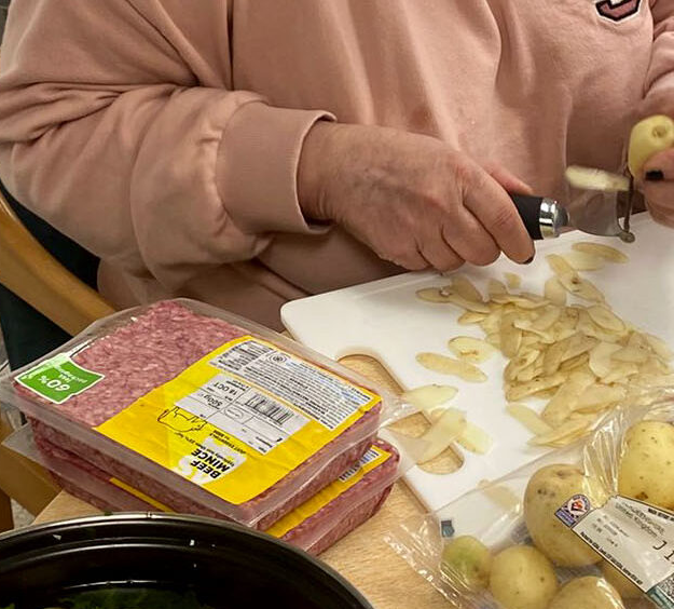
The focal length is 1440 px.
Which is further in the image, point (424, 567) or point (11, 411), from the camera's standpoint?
point (11, 411)

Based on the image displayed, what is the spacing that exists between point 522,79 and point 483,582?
1.95ft

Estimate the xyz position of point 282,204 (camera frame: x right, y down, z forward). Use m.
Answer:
(-0.04, -0.08, 1.13)

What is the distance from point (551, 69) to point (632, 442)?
53 cm

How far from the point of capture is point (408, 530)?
0.91 m

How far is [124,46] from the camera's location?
1155 mm

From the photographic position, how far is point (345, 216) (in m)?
1.14

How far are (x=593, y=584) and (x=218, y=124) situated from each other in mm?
521

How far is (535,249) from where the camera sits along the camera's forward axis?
3.86ft

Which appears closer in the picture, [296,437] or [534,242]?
[296,437]

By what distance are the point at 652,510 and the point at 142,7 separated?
589mm

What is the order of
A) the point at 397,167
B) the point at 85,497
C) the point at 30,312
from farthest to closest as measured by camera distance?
the point at 30,312
the point at 397,167
the point at 85,497

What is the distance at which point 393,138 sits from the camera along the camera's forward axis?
1133mm

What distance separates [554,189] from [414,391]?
41 cm

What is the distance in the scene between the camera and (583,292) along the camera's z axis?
1.14m

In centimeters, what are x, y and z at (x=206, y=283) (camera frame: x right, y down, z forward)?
(-11, -2, 125)

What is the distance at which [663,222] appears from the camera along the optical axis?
48.0 inches

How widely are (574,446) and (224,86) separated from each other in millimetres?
497

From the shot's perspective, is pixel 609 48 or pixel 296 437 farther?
pixel 609 48

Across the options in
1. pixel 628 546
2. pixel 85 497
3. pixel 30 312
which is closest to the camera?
pixel 628 546

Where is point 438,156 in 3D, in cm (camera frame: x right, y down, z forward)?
(8, -12, 112)

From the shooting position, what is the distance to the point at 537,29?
4.18 feet

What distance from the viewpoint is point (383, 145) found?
113cm
